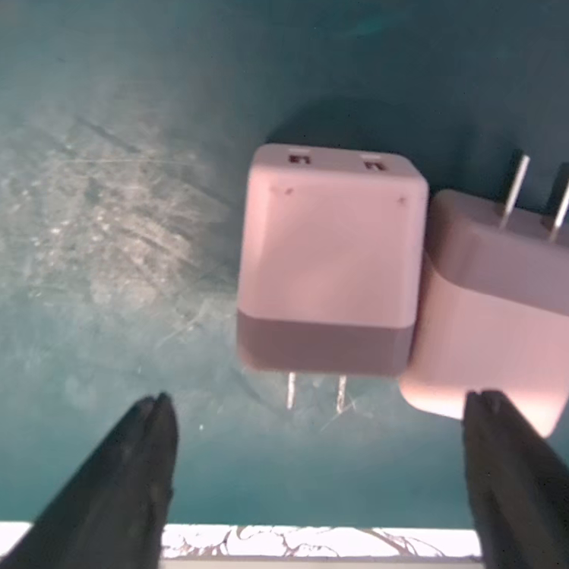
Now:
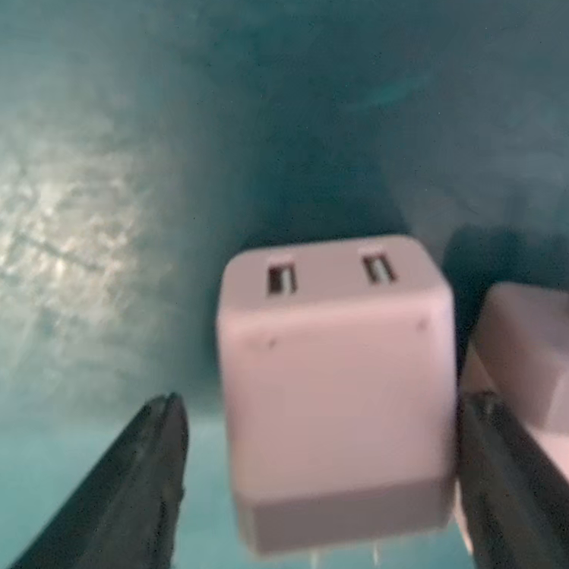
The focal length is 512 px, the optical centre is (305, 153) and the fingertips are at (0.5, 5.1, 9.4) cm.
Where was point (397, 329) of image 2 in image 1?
[383, 199]
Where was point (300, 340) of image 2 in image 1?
[310, 193]
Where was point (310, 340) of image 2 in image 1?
[317, 194]
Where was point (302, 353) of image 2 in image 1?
[310, 203]
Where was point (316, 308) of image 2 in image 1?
[324, 174]
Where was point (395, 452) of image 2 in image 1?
[369, 301]
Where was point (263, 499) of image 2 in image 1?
[261, 317]
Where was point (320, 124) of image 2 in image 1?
[315, 47]
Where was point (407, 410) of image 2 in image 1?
[382, 267]
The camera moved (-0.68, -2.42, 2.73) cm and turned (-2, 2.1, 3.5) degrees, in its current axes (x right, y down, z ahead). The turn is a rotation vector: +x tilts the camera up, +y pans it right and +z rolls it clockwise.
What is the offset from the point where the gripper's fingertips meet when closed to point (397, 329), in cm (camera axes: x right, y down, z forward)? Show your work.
Match in image 1: (383, 199)
Lens distortion: small
With the camera's turn undone = (383, 199) rotated by (2, -2.1, -3.5) degrees = (366, 177)
Shift in y = 177 - 329 = -152 px
Pixels from centre = 177 - 153 = 24 px
Depth = (focal length * move down - pixels from centre * move ahead) / shift = (512 * (-2.42) - 24 * 2.73) / (-152) = (-1239.04 - 65.52) / (-152) = -1304.56 / (-152) = 8.6 cm
Right of the camera: about 1.6 cm
Down from the camera: about 2.8 cm
Offset = (right, down, depth) - fingertips = (1.6, 2.8, 8.6) - (0.5, 5.1, 9.4) = (1.1, -2.3, -0.8) cm
Would closing now pinch that exact spot? no
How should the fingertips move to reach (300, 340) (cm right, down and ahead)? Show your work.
Match in image 1: (310, 193)
Lens distortion: small
With the camera's turn undone = (310, 193) rotated by (2, -2.1, -3.5) degrees = (293, 175)
Shift in y = 175 - 340 = -165 px
Pixels from centre = 175 - 153 = 22 px
Depth = (focal length * move down - pixels from centre * move ahead) / shift = (512 * (-2.42) - 22 * 2.73) / (-165) = (-1239.04 - 60.06) / (-165) = -1299.1 / (-165) = 7.9 cm
Right of the camera: about -0.1 cm
Down from the camera: about 2.7 cm
Offset = (right, down, depth) - fingertips = (-0.1, 2.7, 7.9) - (0.5, 5.1, 9.4) = (-0.6, -2.4, -1.5) cm
Would closing now pinch that exact spot? no
